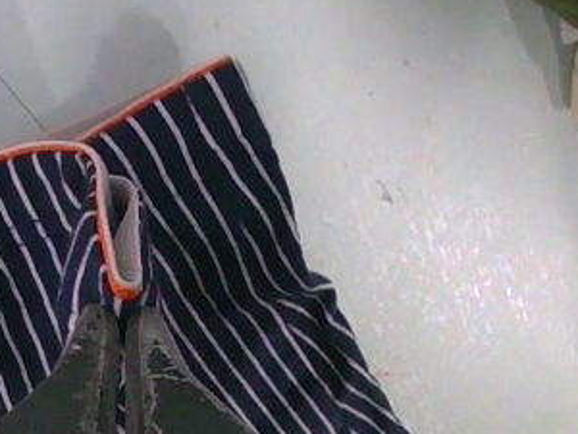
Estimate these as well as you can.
[request] Of the spot at pixel [116, 31] and the spot at pixel [399, 411], which is a longer way from the camera?
[reply] spot at pixel [399, 411]
[request] Can you tell if the spot at pixel [195, 39] is closer to the camera than the spot at pixel [114, 396]? (yes/no)
[reply] no
[request] As seen in the photo, which lies farther from the camera: the spot at pixel [422, 328] or the spot at pixel [16, 427]?
[reply] spot at pixel [422, 328]
[request] Give me the range from the camera to the spot at pixel [409, 189]. I need it in inches.
[reply] 10.3
